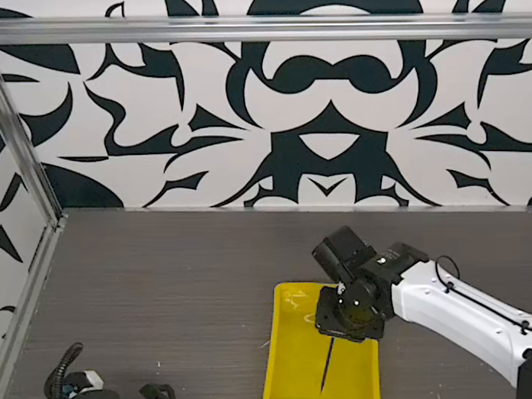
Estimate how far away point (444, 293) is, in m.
0.628
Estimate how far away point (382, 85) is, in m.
1.065
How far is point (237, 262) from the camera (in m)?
1.277
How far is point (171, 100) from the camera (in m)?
1.083
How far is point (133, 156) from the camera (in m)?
1.170
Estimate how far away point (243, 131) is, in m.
1.128
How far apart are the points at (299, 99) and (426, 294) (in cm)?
58.7
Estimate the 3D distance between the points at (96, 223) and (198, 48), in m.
0.453
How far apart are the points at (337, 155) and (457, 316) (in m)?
0.649
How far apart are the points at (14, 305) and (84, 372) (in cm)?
45.4
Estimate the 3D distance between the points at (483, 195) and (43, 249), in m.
0.961
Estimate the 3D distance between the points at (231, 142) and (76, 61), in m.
0.312
